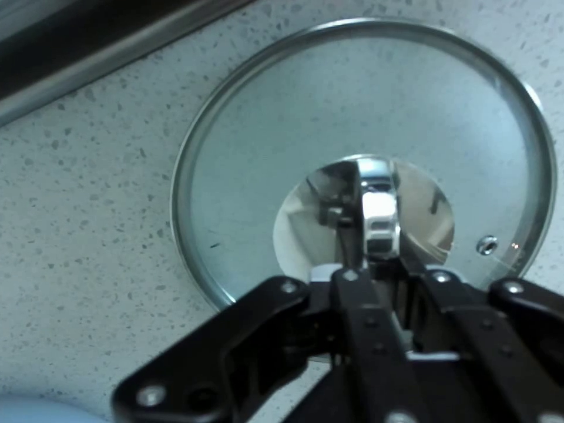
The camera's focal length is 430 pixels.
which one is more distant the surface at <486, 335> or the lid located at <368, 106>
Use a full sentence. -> Between the surface at <486, 335> and the lid located at <368, 106>, the one lying at greater depth is the lid located at <368, 106>.
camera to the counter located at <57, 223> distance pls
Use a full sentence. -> From where the picture was taken, the counter located at <57, 223> is about 8.1 inches away.
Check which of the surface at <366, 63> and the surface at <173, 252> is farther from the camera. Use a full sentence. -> Comparing how far the surface at <366, 63> and the surface at <173, 252> are from the camera, the farther is the surface at <173, 252>.
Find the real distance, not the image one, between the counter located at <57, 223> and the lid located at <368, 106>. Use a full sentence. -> The distance of the counter located at <57, 223> from the lid located at <368, 106> is about 6.1 inches.
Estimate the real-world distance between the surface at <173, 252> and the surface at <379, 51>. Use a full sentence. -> The surface at <173, 252> and the surface at <379, 51> sit about 5.3 inches from each other.
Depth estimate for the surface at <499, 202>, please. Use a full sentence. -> From the viewpoint of this photo, the surface at <499, 202> is 8.4 inches away.
